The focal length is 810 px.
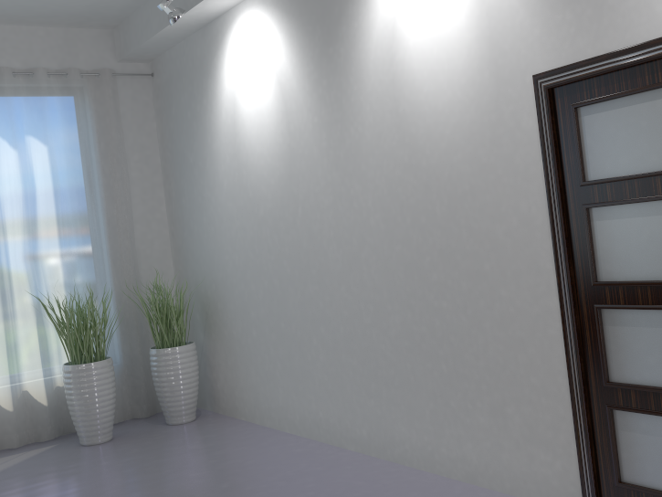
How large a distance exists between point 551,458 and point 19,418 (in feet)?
15.1

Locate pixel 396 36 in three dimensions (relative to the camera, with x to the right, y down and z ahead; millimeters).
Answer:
(368, -1189, 4503)

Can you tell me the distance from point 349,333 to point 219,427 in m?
1.87

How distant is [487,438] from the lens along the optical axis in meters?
4.26

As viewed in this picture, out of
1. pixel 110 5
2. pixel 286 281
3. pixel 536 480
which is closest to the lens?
pixel 536 480

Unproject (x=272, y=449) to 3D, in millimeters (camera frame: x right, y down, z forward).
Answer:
(-405, 1390, 5662)

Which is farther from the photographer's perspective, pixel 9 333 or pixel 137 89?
pixel 137 89

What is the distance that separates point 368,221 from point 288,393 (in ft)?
5.61

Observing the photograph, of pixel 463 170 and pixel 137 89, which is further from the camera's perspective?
pixel 137 89

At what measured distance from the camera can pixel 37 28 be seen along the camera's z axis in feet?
22.9

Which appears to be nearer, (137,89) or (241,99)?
(241,99)

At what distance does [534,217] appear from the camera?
3.81m

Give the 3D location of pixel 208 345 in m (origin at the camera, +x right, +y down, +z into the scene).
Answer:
(-1.06, 0.84, 7.09)

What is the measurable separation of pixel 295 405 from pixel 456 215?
7.59 feet

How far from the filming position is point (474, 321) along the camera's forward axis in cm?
424

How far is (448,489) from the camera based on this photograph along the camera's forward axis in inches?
172

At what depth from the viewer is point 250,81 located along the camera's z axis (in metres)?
5.95

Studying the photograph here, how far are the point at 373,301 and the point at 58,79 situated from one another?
3.77 m

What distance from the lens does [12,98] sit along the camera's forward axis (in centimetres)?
675

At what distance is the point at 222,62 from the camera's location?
629 centimetres

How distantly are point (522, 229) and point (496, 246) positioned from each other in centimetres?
20

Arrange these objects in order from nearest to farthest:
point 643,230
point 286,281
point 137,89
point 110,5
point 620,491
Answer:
1. point 643,230
2. point 620,491
3. point 286,281
4. point 110,5
5. point 137,89

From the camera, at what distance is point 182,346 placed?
6763 millimetres
